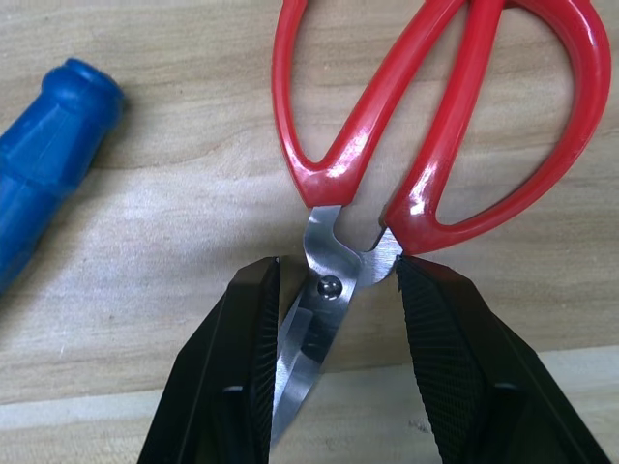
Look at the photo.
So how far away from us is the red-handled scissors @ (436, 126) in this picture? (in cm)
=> 9.9
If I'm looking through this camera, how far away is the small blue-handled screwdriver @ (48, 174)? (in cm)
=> 9.2
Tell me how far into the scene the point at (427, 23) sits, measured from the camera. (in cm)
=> 9.6
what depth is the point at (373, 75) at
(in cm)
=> 10.5
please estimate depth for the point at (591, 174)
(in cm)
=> 10.6
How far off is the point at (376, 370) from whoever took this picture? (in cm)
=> 10.8
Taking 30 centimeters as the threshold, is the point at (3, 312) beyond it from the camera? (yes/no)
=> No
